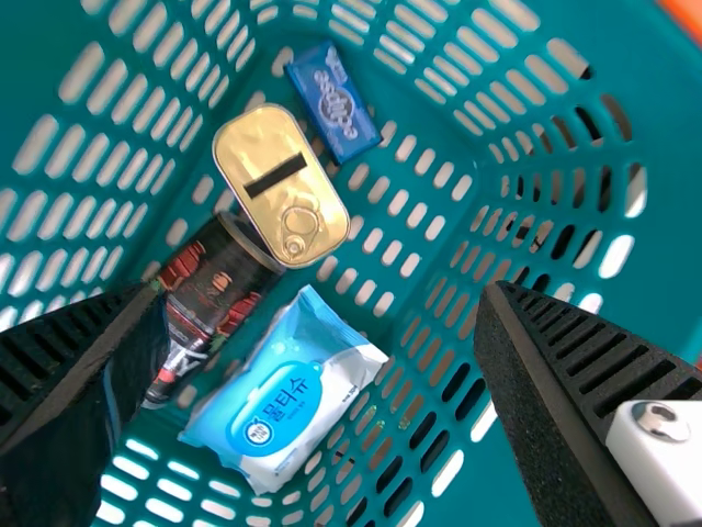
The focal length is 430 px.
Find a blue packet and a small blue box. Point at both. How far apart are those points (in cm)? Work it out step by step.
Blue packet: pixel (267, 419), depth ≈ 28.9 cm
Small blue box: pixel (335, 104), depth ≈ 29.2 cm
Difference in the image plane ≈ 21.9 cm
Depth difference = 29.2 − 28.9 = 0.3 cm
Distance = √(difference in the image plane² + depth difference²) = √(21.9² + 0.3²) = 21.9 cm
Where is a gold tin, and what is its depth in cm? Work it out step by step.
Pixel: (271, 169)
Opposite edges: (241, 116), (320, 256)
Size in pixels = √((320 − 241)² + (256 − 116)²) = 161 px
Real size ≈ 10.0 cm
Distance = focal length × real size ÷ size in pixels = 430 × 10.0 ÷ 161 = 26.7 cm
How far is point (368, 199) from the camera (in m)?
0.328
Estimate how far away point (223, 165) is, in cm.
26.7
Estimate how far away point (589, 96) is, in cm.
20.1
